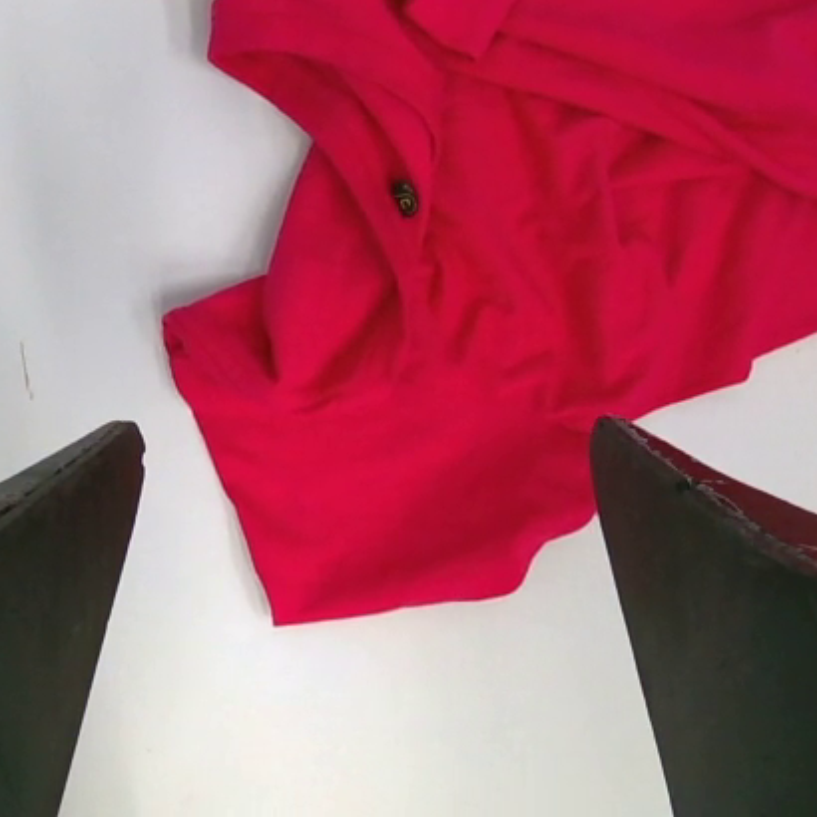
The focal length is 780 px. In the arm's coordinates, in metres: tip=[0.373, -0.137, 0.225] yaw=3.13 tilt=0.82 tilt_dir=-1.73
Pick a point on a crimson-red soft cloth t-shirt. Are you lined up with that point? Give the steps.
Crimson-red soft cloth t-shirt: at (642, 128)
Spot straight below the gripper: (300, 354)
Error right in the picture: about 0.161 m
Error up in the picture: about 0.101 m
Picture right, in the arm's axes = (cos(yaw), sin(yaw)) = (cos(3.13), sin(3.13)) = (-1.000, 0.012)
Picture up, in the arm's axes = (-sin(yaw), cos(yaw)) = (-0.012, -1.000)
Move = error right * picture right + error up * picture up = 0.161 * (-1.000, 0.012) + 0.101 * (-0.012, -1.000) = (-0.162, -0.099) m
Goal = tip + move = (0.373, -0.137) + (-0.162, -0.099) = (0.211, -0.236) m
Length of the move = sqrt((-0.162)^2 + (-0.099)^2) = 0.190 m
Lined up (within 0.02 m)? 0.190 >= 0.02, so no
